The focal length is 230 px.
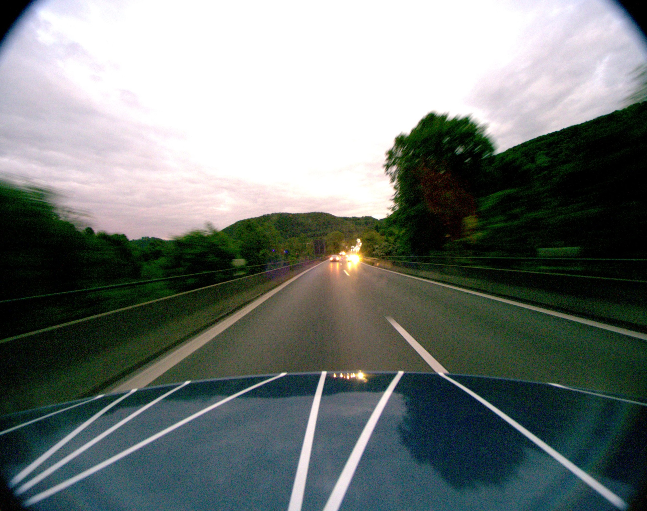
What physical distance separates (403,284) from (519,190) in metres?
7.33

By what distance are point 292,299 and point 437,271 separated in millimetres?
7767

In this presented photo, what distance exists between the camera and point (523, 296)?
21.4ft

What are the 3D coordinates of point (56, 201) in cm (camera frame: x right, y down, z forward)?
(-1169, -247, 989)

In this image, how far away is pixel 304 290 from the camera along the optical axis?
11.1 m

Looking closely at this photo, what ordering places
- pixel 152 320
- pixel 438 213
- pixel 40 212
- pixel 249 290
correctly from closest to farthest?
pixel 152 320 → pixel 249 290 → pixel 40 212 → pixel 438 213

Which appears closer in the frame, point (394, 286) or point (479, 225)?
point (394, 286)

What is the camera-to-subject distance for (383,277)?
50.8 ft

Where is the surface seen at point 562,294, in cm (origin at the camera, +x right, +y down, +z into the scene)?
(571, 87, 547)

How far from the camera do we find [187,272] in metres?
15.3

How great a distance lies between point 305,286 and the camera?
39.6 feet

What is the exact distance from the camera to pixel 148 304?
12.1 metres

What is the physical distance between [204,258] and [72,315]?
8.99 m

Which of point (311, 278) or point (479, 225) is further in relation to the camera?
point (311, 278)

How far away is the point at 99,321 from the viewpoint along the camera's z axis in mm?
10583

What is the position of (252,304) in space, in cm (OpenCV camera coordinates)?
(-254, 163, 793)

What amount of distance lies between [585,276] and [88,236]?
2217 centimetres

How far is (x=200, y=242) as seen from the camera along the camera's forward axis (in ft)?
55.7

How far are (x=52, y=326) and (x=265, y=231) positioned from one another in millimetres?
57983

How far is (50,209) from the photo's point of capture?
9.83 m

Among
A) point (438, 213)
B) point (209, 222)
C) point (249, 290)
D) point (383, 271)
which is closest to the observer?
point (249, 290)

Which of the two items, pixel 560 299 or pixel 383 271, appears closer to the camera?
pixel 560 299

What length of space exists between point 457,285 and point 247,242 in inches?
2361
